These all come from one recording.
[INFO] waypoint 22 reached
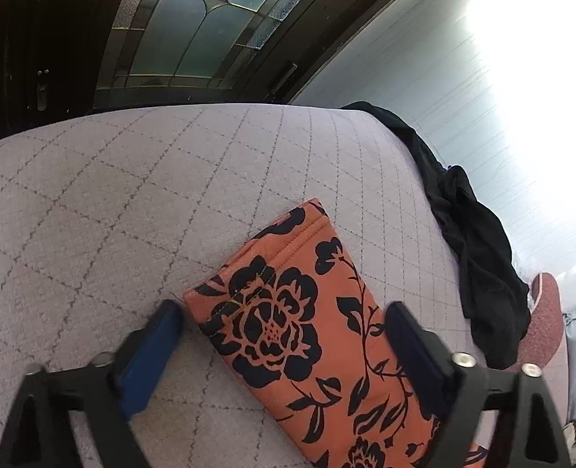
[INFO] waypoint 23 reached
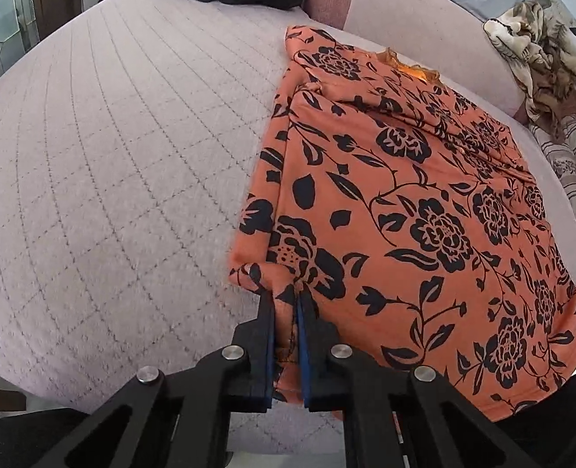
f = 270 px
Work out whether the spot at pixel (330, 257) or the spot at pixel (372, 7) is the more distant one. The spot at pixel (372, 7)
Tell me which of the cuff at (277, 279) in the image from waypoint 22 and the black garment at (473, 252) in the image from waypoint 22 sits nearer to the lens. The cuff
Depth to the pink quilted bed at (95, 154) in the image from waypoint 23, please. 6.7 inches
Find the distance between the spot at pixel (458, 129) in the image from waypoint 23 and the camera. 12.0 inches
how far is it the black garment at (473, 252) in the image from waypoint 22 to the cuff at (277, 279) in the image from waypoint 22 14.4 inches
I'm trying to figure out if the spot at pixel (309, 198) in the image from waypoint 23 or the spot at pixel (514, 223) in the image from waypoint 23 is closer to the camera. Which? The spot at pixel (309, 198) in the image from waypoint 23
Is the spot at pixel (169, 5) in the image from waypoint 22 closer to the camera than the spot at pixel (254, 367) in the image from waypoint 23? No
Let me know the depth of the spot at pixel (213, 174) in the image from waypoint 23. 7.3 inches
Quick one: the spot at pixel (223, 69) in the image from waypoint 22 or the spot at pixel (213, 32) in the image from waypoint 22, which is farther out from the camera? The spot at pixel (223, 69) in the image from waypoint 22
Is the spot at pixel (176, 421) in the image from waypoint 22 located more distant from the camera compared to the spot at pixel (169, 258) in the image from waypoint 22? No
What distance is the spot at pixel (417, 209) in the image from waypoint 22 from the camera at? 13.7 inches
